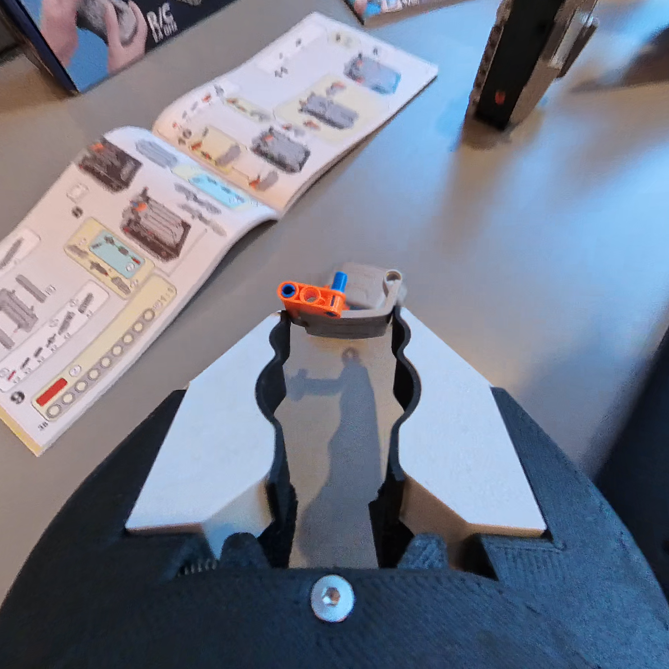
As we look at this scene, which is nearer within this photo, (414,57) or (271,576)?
(271,576)

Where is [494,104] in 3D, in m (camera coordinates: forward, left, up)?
(0.250, -0.110, 0.156)

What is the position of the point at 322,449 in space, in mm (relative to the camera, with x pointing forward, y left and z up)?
(176, 6, -57)

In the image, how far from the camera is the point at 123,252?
0.22m

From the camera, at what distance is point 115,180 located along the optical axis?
0.23 metres

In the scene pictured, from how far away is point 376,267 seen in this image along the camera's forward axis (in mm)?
201

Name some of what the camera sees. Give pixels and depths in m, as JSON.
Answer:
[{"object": "blue pin", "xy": [338, 281], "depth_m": 0.130}, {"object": "open instruction booklet", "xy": [173, 217], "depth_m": 0.216}, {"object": "orange connector", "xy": [308, 298], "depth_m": 0.131}, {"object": "small grey curved panel", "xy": [350, 321], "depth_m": 0.134}]

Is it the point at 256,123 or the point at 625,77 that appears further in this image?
the point at 625,77

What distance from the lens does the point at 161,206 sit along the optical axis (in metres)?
0.22

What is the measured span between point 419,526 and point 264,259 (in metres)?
0.18

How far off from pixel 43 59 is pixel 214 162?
145 millimetres

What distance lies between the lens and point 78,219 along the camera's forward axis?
0.743ft

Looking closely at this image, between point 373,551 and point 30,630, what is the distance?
134 mm

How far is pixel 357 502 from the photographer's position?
0.17 meters

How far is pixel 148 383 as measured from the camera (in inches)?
7.58

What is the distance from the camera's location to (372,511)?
164mm

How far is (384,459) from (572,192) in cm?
21.2
